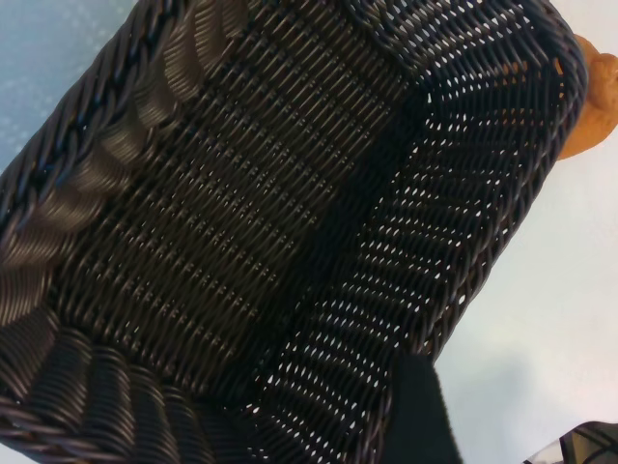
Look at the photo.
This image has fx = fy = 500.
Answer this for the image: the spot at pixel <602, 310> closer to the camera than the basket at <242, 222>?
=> No.
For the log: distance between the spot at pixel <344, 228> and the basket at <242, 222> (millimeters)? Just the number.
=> 68
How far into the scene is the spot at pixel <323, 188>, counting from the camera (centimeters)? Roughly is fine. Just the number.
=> 32
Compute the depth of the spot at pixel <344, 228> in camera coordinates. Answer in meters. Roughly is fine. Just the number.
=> 0.33
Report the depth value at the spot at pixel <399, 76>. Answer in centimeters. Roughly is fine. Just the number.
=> 33
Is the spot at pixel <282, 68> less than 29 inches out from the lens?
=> Yes.
